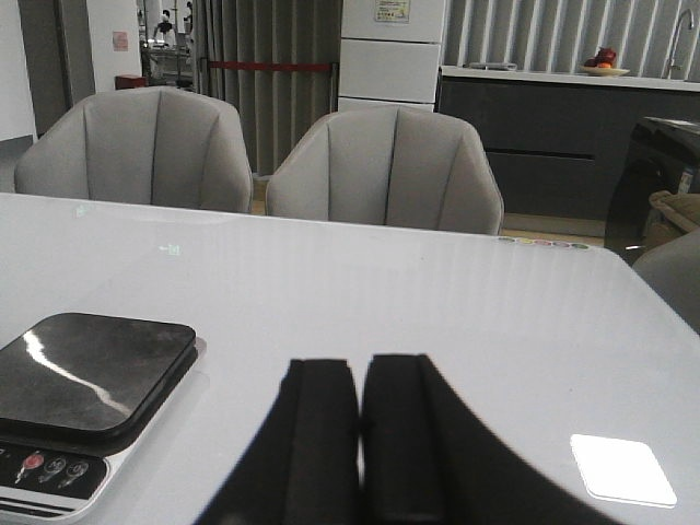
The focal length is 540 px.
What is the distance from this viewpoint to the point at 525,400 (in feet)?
1.510

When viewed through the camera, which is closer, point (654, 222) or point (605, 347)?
point (605, 347)

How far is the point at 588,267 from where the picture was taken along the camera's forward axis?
29.97 inches

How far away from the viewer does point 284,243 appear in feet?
2.601

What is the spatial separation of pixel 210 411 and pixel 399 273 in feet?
1.136

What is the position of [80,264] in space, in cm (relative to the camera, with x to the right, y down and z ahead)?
(-33.5, 1.8, 68.2)

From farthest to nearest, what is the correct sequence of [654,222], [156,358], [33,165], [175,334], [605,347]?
[654,222], [33,165], [605,347], [175,334], [156,358]

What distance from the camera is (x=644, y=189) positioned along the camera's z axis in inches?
72.11

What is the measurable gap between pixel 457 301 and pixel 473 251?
0.184 metres

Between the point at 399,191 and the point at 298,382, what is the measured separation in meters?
1.068

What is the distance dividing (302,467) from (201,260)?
65.5 centimetres

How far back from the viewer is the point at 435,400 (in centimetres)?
10.3

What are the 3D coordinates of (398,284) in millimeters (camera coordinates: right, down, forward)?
(65, 44, 670)

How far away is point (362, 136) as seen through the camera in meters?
1.171

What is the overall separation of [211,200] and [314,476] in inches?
43.69

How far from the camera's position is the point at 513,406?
1.485ft

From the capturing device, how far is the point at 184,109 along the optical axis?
1.196 m

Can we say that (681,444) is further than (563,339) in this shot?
No

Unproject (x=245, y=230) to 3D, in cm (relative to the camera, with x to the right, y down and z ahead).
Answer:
(-15.7, -3.0, 83.6)

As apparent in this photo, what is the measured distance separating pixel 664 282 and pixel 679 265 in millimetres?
29

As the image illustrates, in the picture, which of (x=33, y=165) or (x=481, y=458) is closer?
(x=481, y=458)

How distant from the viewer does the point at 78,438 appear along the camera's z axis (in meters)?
0.343

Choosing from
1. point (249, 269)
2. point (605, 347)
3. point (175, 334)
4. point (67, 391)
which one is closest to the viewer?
point (67, 391)
